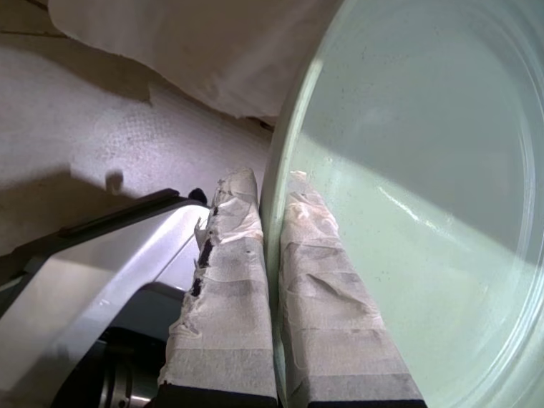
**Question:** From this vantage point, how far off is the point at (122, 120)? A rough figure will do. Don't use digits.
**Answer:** Sixty-six centimetres.

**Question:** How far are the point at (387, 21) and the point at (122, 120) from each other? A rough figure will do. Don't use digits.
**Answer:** Fifty-six centimetres.

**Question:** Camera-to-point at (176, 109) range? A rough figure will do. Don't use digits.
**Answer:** Seventy centimetres.

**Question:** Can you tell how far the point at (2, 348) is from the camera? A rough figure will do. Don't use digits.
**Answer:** Thirty-nine centimetres.

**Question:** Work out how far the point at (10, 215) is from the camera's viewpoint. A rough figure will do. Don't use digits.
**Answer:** Fifty-nine centimetres.

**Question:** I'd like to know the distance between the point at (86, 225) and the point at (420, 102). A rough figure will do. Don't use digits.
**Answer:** Thirty-five centimetres.

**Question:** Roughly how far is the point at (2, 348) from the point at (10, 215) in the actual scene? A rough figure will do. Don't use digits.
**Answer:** Twenty-five centimetres.

